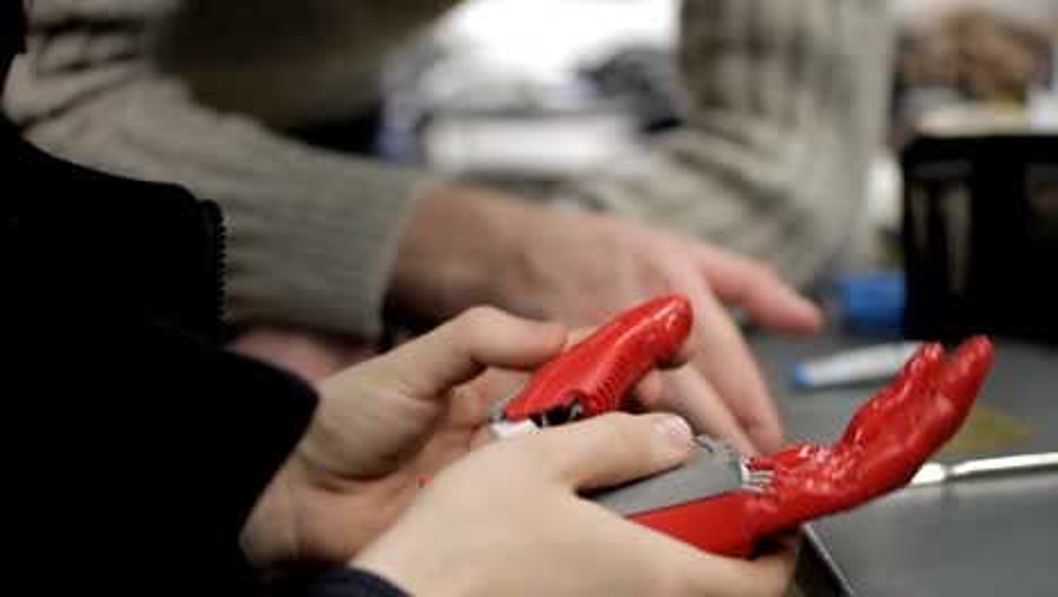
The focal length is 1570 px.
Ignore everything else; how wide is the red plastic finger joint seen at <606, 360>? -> I'd say 2.4 cm.
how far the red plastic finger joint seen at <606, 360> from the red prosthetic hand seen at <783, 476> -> Roughly 8.1 cm in a straight line.
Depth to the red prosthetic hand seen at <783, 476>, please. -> I'd estimate 52.7 cm.
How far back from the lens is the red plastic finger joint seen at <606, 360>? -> It's about 57.0 cm away.
